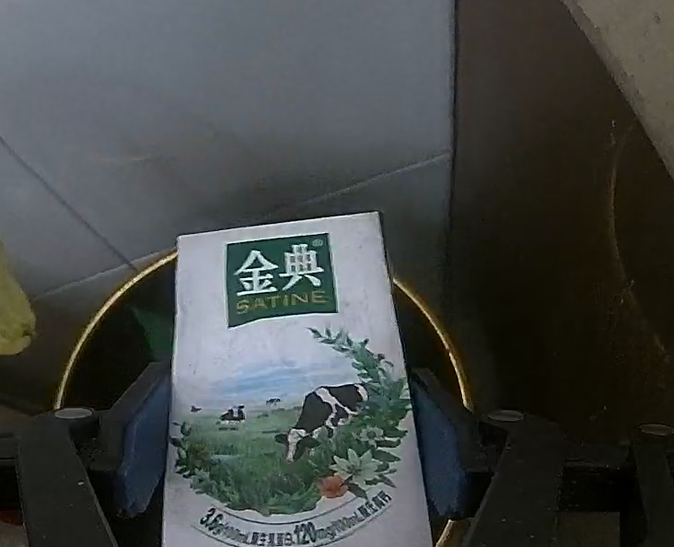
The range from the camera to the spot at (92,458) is 92 mm.
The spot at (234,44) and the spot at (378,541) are 233 mm apart.
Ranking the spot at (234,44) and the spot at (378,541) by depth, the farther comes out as the spot at (234,44).
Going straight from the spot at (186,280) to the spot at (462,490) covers 81 mm.
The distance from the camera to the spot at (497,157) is 337 mm.
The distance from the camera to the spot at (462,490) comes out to 96 mm.
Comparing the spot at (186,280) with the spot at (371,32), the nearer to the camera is the spot at (186,280).
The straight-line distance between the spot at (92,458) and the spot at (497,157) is 284 mm.
